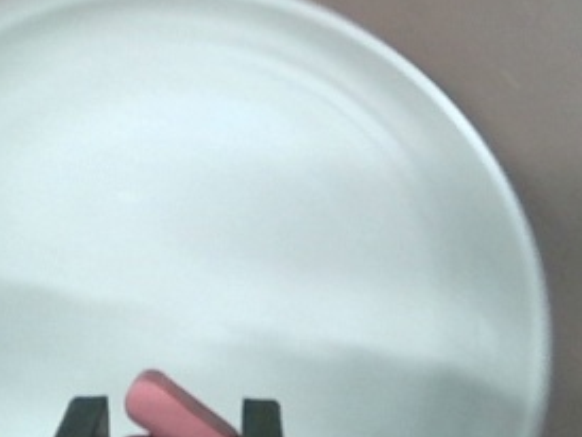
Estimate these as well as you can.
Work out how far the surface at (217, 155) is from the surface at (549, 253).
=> Looks like 9.9 centimetres.
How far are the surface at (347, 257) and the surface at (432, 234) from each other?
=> I get 2.4 centimetres.
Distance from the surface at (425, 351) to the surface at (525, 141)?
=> Just about 6.5 centimetres.
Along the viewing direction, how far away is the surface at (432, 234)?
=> The camera is 22.3 centimetres from the surface at (432, 234).
